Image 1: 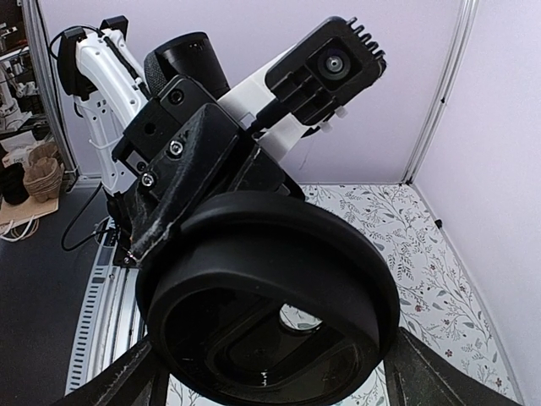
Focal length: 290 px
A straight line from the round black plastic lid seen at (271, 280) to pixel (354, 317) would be 22 millimetres long.
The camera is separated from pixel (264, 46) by 569 millimetres.
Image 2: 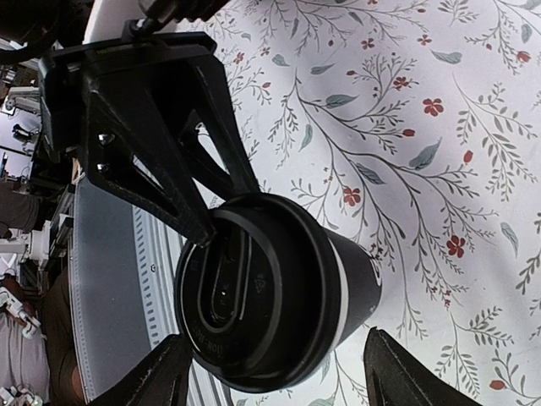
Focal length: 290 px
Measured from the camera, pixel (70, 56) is 92 millimetres away.
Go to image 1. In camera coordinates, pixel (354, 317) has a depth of 62 millimetres.
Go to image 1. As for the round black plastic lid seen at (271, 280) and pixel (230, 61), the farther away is pixel (230, 61).
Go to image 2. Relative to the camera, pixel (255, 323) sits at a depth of 97 millimetres.
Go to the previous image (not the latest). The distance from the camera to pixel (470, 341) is 447 millimetres.
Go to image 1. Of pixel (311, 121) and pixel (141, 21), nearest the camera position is pixel (311, 121).
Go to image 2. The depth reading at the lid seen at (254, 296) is 101 millimetres.
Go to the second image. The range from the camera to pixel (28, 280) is 2236 millimetres.
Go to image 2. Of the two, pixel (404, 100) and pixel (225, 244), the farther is pixel (404, 100).
